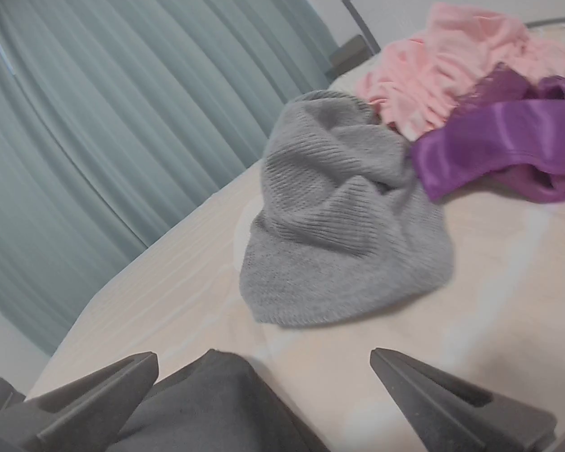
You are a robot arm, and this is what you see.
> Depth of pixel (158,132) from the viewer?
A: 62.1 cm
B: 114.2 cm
B
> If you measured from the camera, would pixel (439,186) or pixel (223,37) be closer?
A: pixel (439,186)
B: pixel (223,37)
A
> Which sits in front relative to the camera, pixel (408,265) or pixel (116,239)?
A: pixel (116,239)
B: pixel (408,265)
B
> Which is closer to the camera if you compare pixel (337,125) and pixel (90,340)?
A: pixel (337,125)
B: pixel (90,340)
A
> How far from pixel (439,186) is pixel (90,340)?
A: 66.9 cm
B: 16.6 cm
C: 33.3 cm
A
